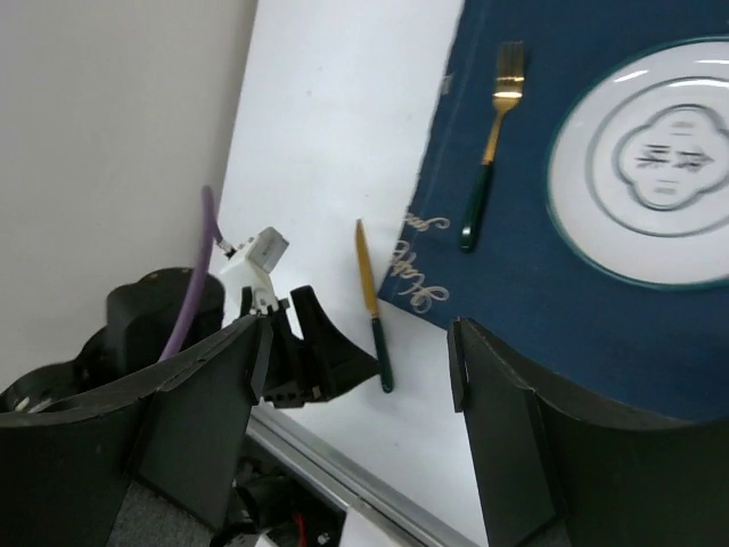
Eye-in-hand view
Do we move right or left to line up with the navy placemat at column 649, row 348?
right
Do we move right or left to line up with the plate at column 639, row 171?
right
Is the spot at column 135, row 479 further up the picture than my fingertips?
no
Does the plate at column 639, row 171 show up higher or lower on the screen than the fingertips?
higher
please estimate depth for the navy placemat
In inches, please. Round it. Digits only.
13
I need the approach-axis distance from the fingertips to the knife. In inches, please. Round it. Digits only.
10
